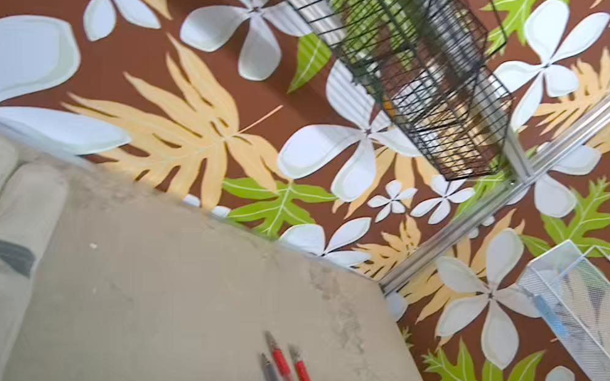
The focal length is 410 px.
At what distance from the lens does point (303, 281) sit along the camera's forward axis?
653 millimetres

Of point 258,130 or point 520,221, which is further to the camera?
point 520,221

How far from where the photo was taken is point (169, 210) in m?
0.536

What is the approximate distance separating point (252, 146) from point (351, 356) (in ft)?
1.056

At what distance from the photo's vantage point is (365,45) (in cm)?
51.1

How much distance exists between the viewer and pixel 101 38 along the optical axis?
451 mm

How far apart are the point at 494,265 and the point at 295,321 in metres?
0.464

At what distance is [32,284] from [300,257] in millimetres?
397

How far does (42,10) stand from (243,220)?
0.337 metres

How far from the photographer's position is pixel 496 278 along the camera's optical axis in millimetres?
783

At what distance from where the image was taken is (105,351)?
1.189 feet

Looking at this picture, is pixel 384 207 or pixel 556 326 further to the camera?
pixel 384 207

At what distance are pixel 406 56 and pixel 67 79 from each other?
37.0 centimetres

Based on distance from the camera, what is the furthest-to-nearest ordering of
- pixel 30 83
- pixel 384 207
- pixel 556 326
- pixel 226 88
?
1. pixel 384 207
2. pixel 556 326
3. pixel 226 88
4. pixel 30 83

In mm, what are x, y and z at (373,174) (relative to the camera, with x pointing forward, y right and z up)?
(686, 117, 24)

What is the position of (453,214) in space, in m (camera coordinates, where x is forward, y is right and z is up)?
(0.851, 0.322, -0.049)

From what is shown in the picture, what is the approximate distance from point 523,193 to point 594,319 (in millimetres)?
279

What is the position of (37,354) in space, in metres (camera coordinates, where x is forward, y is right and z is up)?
(0.329, -0.181, -0.109)

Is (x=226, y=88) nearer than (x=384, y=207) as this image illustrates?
Yes

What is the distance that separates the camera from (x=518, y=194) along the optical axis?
31.97 inches

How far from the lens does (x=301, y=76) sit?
0.530 metres

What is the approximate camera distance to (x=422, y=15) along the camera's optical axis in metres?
0.485

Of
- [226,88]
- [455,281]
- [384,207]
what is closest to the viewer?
[226,88]
